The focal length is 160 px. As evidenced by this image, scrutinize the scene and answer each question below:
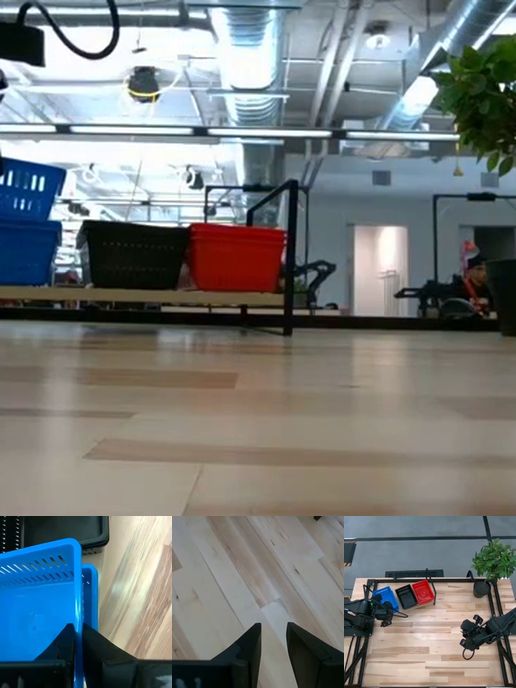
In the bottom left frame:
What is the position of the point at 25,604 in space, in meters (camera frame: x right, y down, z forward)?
(-0.071, 0.002, 0.172)

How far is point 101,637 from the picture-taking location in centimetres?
8.4

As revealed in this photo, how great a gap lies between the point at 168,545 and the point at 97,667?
0.235m

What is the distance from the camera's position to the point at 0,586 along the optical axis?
0.176 metres

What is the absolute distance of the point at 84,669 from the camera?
0.279 ft

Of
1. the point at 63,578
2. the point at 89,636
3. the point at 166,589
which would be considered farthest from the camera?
the point at 166,589

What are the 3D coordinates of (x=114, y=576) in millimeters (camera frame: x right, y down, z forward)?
(43, -41, 257)

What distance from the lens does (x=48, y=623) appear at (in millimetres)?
162

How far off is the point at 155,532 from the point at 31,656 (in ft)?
0.795

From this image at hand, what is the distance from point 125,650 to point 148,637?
3.9cm

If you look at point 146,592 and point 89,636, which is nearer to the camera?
point 89,636

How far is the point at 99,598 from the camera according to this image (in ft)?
0.853

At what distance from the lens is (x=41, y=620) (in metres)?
0.164

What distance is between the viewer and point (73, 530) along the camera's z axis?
0.271 metres

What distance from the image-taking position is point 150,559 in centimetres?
24.6

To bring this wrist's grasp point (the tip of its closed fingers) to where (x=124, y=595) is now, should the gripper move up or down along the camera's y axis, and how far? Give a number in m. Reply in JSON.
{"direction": "up", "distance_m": 0.030}

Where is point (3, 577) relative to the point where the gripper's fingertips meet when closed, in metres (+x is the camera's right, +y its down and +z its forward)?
(-0.080, -0.047, 0.044)

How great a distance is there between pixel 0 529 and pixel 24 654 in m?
0.190

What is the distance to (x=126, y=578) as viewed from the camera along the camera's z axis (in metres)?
0.252

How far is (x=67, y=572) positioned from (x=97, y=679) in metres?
0.102

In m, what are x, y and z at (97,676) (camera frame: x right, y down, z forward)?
(0.005, 0.031, 0.065)

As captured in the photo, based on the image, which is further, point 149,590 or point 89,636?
point 149,590

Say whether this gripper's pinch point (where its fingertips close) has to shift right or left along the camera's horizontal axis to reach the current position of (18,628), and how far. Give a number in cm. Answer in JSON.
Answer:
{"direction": "left", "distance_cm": 7.0}

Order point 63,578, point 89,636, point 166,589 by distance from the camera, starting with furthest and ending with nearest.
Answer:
point 166,589 → point 63,578 → point 89,636

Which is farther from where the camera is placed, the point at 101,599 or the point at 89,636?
the point at 101,599

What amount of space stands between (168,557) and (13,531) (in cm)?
24.6

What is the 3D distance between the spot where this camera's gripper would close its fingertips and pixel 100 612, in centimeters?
15.2
